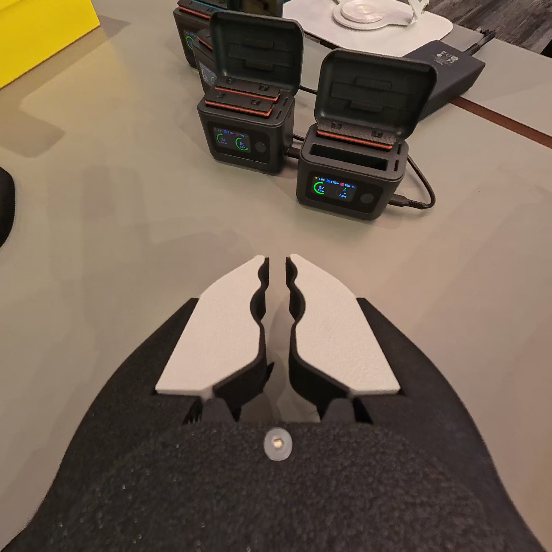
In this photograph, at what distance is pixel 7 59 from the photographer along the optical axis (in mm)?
285

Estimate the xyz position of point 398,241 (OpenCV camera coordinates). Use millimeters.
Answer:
(103, -29, 202)

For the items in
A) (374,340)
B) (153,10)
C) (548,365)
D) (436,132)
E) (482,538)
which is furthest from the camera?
(153,10)

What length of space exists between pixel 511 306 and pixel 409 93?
170 mm

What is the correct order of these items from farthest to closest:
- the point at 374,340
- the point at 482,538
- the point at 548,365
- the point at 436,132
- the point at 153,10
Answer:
the point at 153,10 > the point at 436,132 > the point at 548,365 > the point at 374,340 > the point at 482,538

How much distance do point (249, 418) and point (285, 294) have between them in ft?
0.28

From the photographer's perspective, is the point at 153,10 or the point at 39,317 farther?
the point at 153,10

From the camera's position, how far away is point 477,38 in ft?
1.09

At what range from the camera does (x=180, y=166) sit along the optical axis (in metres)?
0.24

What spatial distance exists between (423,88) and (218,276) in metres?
0.19

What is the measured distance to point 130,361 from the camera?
71 millimetres

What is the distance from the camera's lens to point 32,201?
0.732 ft

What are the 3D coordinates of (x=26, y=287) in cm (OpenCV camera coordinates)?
(-19.2, 0.9, 18.9)

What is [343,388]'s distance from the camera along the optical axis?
0.06 meters

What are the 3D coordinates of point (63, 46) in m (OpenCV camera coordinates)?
(-0.286, -0.309, 0.326)

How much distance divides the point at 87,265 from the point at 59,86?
0.875ft

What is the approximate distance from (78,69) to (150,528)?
0.47m

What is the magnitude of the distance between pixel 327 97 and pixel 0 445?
0.32 m

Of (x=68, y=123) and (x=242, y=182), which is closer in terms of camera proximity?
(x=242, y=182)

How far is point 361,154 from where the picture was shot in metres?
0.17

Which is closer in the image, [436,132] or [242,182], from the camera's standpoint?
[242,182]

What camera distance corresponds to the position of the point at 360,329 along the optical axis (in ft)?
0.27

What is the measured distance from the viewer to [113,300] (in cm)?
18.3
